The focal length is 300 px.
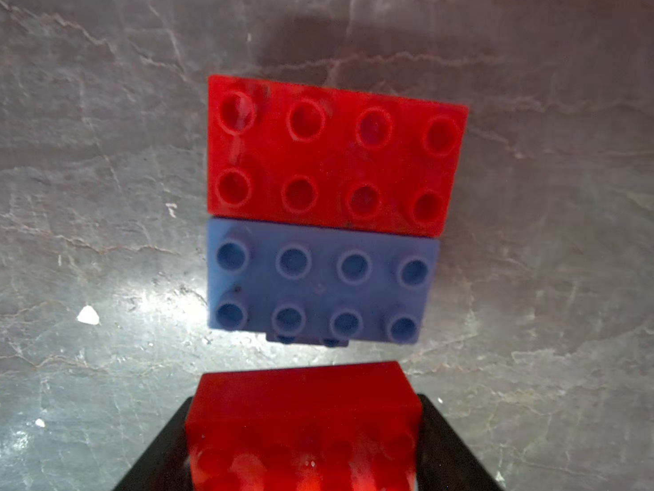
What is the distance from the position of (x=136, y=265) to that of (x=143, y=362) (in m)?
0.044

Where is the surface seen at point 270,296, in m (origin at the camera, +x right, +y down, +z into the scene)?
(-0.016, 0.013, 0.082)

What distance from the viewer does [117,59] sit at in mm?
97

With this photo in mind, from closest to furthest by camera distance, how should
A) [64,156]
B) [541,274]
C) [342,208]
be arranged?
1. [342,208]
2. [64,156]
3. [541,274]

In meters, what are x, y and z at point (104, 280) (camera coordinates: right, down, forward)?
(-0.092, 0.013, 0.117)

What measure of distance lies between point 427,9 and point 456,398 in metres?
0.153

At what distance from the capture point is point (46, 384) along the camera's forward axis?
128mm

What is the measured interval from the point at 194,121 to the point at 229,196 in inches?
1.91

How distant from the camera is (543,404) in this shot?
0.510 feet

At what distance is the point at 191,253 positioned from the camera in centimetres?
11.8

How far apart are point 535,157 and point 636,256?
0.212 feet

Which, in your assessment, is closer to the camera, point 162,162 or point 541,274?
point 162,162

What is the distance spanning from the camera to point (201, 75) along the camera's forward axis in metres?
0.100

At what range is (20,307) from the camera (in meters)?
0.117

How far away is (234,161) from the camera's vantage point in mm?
73

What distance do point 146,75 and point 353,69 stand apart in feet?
0.235

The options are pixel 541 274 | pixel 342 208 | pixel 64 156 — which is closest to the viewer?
pixel 342 208

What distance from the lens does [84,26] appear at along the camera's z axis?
0.305 feet

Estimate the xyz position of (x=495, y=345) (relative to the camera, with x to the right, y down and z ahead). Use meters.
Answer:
(0.076, 0.043, 0.143)

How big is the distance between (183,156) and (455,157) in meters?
0.091

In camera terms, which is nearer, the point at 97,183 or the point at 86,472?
the point at 97,183

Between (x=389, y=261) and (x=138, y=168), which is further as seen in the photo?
(x=138, y=168)

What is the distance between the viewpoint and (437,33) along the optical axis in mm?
104
